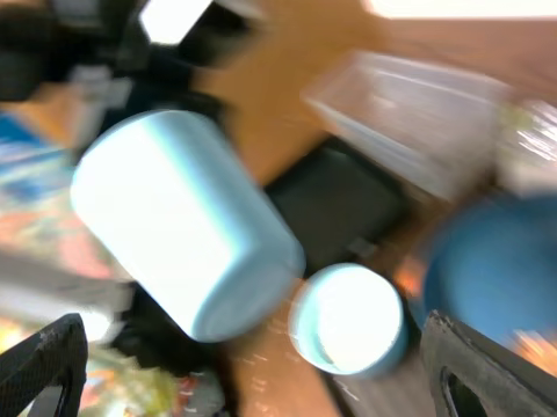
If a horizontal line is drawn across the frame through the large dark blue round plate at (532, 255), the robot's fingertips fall below it.
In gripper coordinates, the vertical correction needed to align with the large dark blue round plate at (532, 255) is 128 millimetres down.
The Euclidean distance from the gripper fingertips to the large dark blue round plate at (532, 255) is 390 millimetres.
